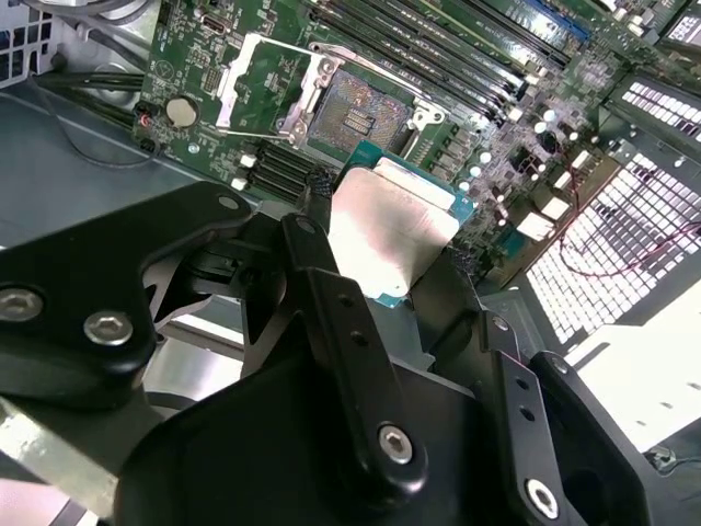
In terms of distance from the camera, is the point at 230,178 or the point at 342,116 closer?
the point at 342,116

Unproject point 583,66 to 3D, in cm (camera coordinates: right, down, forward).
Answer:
(15.3, -12.7, 28.0)

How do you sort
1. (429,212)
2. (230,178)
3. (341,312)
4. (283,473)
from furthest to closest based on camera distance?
(230,178) > (429,212) > (341,312) > (283,473)

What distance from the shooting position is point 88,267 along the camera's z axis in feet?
0.231

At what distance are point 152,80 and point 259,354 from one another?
0.875 feet

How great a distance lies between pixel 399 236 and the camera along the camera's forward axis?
0.146 meters

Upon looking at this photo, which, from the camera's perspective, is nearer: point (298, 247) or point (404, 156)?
point (298, 247)

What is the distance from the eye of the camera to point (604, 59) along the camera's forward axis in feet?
0.912

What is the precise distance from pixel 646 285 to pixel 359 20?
22.7 cm

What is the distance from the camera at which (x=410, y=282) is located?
0.508 feet

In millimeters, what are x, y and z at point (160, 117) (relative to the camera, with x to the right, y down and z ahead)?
(-134, -102, 307)

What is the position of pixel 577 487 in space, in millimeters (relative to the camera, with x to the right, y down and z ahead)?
(47, 47, 89)

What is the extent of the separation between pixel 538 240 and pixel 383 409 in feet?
0.966

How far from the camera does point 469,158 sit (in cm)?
31.9

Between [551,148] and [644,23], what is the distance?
90 mm

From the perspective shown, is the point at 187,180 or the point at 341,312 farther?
the point at 187,180

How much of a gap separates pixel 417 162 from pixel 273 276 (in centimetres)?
23.9

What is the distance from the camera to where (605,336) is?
9.35 inches

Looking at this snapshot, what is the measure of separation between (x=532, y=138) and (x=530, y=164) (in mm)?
19

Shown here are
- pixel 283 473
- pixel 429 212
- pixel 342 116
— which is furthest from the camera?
pixel 342 116

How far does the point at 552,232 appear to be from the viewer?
0.320 meters

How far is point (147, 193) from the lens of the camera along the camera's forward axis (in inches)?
11.23

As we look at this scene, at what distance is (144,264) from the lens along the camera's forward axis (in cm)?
7.7
